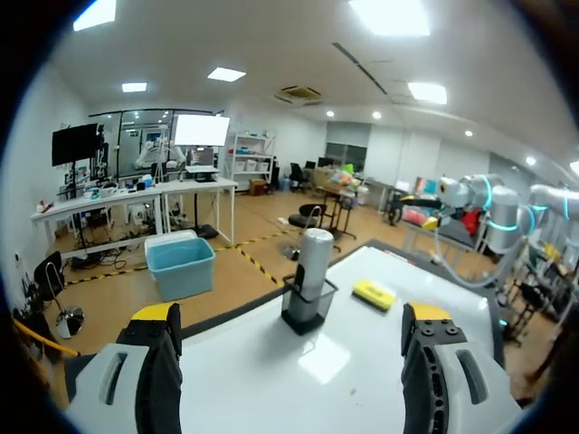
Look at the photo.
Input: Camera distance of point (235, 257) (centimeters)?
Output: 197.8 cm.
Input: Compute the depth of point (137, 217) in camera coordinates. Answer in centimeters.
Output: 216.4 cm.
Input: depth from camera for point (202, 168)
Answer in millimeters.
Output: 1904 mm.
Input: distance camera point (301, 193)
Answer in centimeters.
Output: 552.1 cm.
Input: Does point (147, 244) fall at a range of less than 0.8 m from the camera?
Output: No.
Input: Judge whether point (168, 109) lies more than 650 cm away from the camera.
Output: No.
